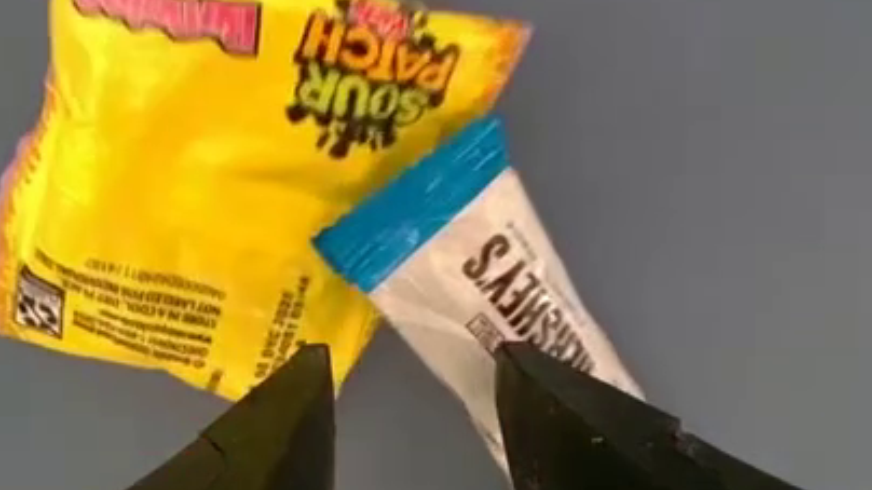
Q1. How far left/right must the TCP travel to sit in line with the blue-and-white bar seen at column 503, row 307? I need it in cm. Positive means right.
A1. 1.4

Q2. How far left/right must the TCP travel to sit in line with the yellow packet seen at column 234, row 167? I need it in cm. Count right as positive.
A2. -2.6

